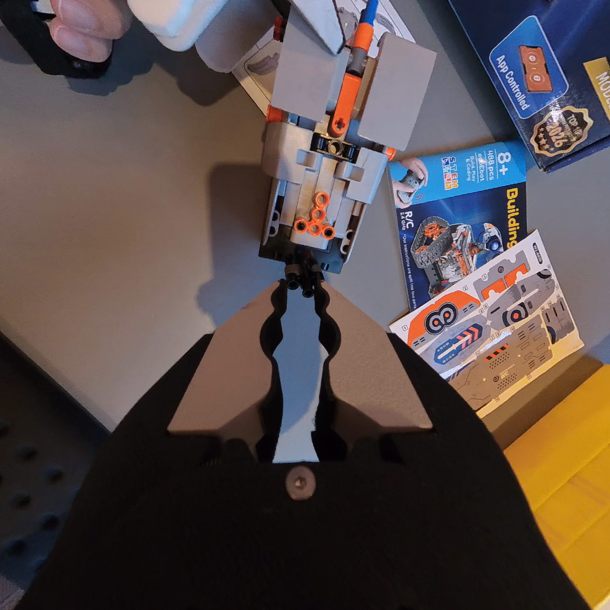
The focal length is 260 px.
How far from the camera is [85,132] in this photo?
0.165m

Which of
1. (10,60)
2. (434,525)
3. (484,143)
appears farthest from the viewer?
(484,143)

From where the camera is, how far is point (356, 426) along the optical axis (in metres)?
0.067

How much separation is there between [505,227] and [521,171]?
46mm

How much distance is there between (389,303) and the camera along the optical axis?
0.712 ft

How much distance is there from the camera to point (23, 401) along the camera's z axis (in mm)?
160

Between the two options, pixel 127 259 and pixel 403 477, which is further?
pixel 127 259

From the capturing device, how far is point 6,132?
15.7cm

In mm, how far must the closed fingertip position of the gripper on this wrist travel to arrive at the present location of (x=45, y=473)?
204

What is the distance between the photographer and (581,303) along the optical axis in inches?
9.98

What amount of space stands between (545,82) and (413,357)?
22.4 centimetres

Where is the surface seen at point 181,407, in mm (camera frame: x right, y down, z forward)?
(-33, 28, 69)

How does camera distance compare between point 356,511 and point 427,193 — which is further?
point 427,193

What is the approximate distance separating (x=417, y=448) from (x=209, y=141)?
211mm

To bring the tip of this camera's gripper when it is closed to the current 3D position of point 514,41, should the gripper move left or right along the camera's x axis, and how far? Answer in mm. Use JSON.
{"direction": "right", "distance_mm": 139}

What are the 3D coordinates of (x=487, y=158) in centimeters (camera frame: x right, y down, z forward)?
(15.0, -12.1, 21.1)

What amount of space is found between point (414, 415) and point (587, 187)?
323mm

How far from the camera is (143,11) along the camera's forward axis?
0.321 feet

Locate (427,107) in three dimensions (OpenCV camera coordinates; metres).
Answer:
(0.097, -0.157, 0.204)

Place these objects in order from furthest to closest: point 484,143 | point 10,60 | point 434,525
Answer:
point 484,143 > point 10,60 > point 434,525

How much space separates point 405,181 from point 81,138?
0.226 meters

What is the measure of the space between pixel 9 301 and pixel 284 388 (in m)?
0.195

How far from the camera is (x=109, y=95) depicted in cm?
16.5

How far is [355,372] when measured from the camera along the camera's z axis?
79mm

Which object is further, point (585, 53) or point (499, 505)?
point (585, 53)

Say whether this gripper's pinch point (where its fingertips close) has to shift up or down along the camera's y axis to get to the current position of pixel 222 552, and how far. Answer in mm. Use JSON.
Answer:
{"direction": "down", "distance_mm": 53}

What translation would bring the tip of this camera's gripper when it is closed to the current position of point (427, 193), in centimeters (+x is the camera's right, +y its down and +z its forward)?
(10.1, -7.7, 5.3)
